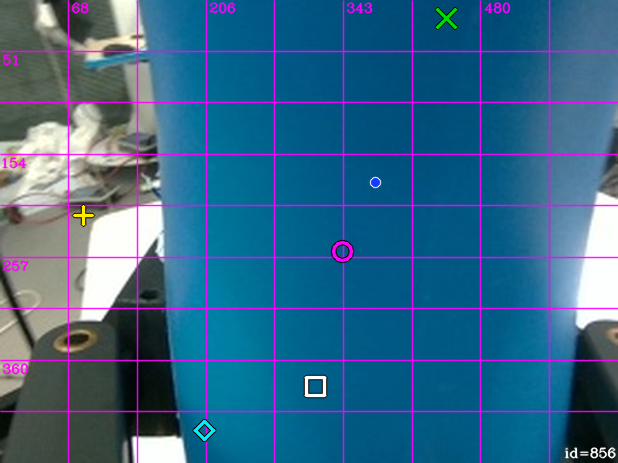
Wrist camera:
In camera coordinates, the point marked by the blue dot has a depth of 4.7 cm.
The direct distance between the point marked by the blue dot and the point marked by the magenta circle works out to 0.8 cm.
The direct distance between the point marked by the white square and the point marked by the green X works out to 4.0 cm.
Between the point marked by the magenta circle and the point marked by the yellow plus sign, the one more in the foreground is the point marked by the magenta circle.
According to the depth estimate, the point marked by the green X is 4.1 cm from the camera.
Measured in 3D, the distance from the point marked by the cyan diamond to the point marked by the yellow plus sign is 271.3 cm.
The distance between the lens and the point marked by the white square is 5.6 cm.
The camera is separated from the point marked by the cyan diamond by 6.6 cm.
